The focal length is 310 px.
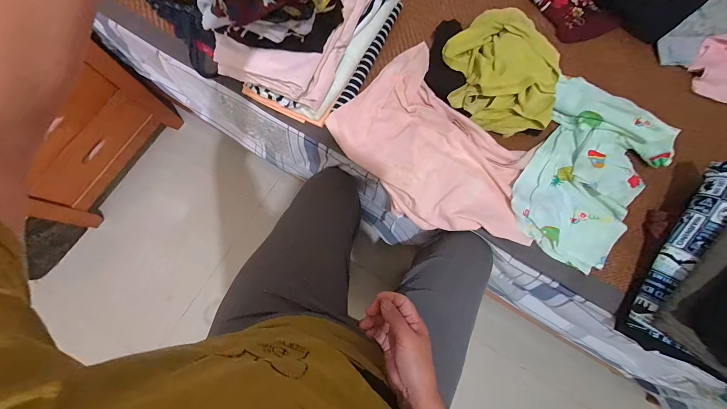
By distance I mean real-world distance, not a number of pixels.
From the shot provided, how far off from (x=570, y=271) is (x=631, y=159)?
27.1 cm

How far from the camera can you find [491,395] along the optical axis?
120.9cm

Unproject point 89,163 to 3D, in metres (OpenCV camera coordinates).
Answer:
(-0.823, -0.123, 0.940)

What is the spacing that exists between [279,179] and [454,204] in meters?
0.69

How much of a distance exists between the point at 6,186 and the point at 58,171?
0.91 metres

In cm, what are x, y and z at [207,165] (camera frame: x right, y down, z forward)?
(-57.9, -14.4, 115.9)

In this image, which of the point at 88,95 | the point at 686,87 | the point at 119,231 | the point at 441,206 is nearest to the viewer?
the point at 441,206

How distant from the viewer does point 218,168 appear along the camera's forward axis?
114.1 centimetres

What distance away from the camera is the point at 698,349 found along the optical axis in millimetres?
455

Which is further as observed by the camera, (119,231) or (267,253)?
(119,231)

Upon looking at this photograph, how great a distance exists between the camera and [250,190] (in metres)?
1.11

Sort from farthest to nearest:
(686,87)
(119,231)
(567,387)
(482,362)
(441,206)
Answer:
(482,362), (119,231), (567,387), (686,87), (441,206)

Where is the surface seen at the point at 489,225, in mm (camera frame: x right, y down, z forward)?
(231, 38, 573)

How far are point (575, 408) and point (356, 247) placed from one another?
81.8 centimetres

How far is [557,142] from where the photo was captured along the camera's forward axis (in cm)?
63.4

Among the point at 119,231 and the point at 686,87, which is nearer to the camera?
the point at 686,87

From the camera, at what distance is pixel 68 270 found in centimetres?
104.0

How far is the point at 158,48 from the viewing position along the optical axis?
0.72 meters

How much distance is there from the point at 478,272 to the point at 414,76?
1.344 ft

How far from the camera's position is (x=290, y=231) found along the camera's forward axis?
0.62m

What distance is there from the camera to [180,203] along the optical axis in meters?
1.13

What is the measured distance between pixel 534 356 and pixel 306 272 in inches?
36.49

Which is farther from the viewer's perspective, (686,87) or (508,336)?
(508,336)
